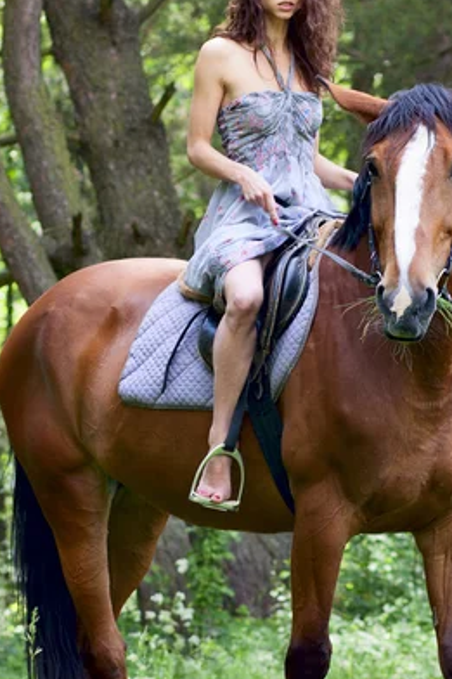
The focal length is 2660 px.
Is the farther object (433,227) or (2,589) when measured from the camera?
(2,589)

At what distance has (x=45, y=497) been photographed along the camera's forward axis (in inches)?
449

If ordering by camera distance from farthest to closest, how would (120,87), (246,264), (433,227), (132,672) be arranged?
1. (120,87)
2. (132,672)
3. (246,264)
4. (433,227)

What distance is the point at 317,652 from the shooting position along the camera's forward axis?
348 inches

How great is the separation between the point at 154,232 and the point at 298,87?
38.7 ft

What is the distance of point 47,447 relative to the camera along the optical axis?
11281 millimetres

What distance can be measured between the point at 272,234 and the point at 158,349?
866mm

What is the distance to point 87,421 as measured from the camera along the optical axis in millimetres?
10838

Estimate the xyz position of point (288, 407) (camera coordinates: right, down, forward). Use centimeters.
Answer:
(21, 23, 906)

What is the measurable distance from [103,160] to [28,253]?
359 centimetres

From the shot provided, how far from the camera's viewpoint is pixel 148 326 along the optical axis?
406 inches

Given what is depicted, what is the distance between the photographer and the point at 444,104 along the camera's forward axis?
8217mm

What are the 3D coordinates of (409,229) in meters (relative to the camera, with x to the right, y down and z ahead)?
(0.53, -0.32, 7.63)

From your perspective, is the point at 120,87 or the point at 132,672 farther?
the point at 120,87

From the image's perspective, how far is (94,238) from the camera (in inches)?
789

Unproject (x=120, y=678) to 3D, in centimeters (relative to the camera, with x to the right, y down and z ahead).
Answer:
(-42, 136, 1066)

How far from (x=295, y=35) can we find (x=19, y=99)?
9558mm

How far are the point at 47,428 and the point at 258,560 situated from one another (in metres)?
10.5

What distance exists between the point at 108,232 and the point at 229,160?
41.1ft

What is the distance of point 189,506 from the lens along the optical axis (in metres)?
10.2

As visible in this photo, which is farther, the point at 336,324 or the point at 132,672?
the point at 132,672

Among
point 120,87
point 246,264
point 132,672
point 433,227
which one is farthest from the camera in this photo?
point 120,87

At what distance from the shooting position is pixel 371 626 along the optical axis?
20823mm
